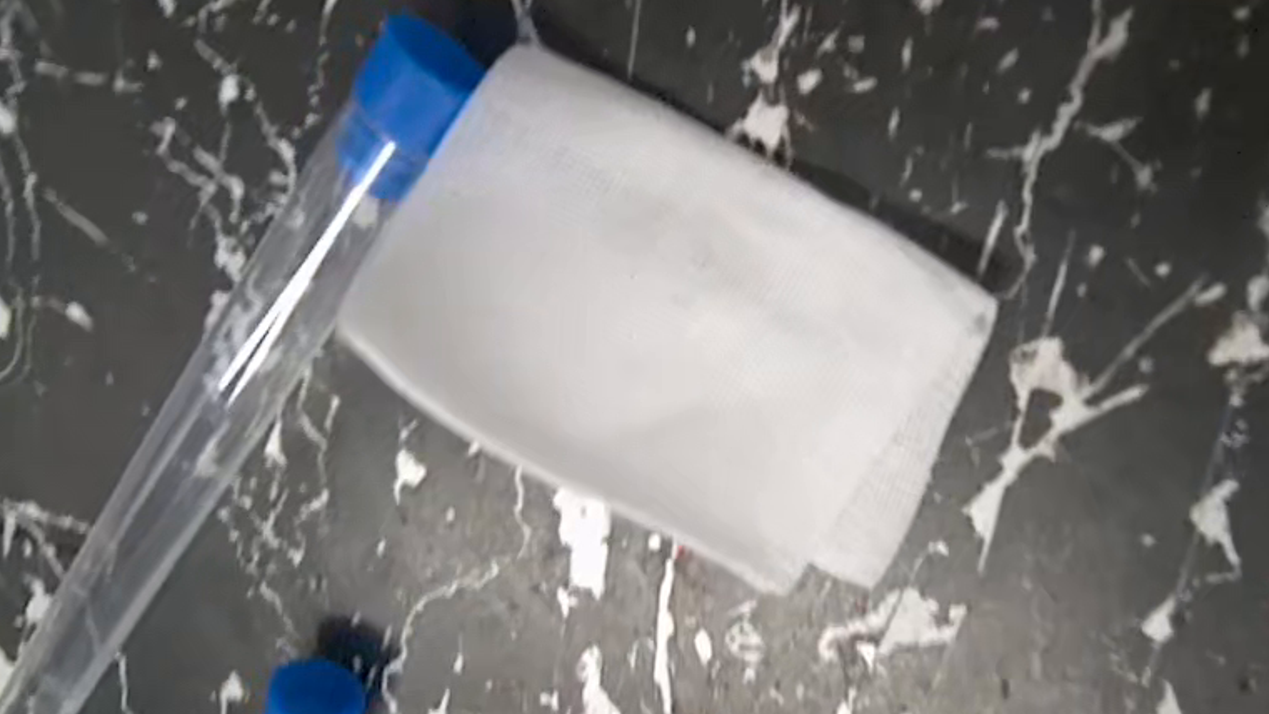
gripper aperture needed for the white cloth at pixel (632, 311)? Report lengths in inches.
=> 2.1 in
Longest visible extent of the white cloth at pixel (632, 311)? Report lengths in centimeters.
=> 8.2 cm
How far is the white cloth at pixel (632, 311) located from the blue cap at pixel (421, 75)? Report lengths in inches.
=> 1.6 in
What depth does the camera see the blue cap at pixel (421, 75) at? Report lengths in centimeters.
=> 14.6 cm
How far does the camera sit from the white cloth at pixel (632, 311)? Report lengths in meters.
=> 0.159 m
